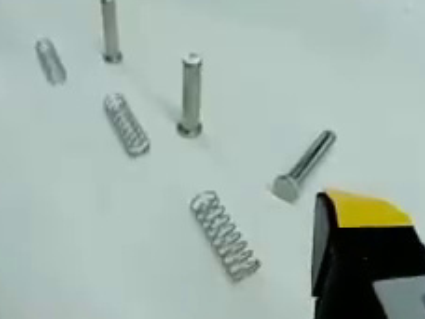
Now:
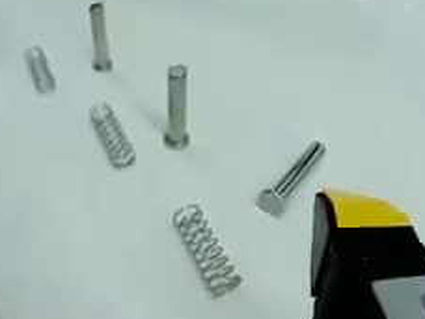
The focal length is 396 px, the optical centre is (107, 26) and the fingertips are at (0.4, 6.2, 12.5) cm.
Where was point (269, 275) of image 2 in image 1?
[281, 263]
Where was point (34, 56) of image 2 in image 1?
[44, 48]
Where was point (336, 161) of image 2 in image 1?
[346, 149]
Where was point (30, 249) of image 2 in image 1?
[43, 238]
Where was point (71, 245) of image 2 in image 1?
[86, 233]
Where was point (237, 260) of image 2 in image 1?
[254, 246]
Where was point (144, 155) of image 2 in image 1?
[158, 144]
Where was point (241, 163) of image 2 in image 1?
[253, 151]
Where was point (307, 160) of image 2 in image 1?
[319, 147]
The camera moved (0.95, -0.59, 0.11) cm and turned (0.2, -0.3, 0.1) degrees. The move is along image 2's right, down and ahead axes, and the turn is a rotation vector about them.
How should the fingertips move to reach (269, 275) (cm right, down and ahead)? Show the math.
Match in image 1: (281, 263)
Lens distortion: too large to triangulate
Estimated depth ~ 15.3 cm
Right of the camera ~ 7.9 cm
Down from the camera ~ 12.1 cm
From the fingertips = (right, down, depth) - fingertips = (7.9, 12.1, 15.3) - (0.4, 6.2, 12.5) = (7.5, 5.9, 2.8) cm
Is that point where the fingertips would close? no
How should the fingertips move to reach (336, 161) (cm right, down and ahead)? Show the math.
Match in image 1: (346, 149)
Lens distortion: too large to triangulate
Estimated depth ~ 21.1 cm
Right of the camera ~ 14.6 cm
Down from the camera ~ 8.6 cm
From the fingertips = (right, down, depth) - fingertips = (14.6, 8.6, 21.1) - (0.4, 6.2, 12.5) = (14.2, 2.4, 8.6) cm
Is that point where the fingertips would close? no
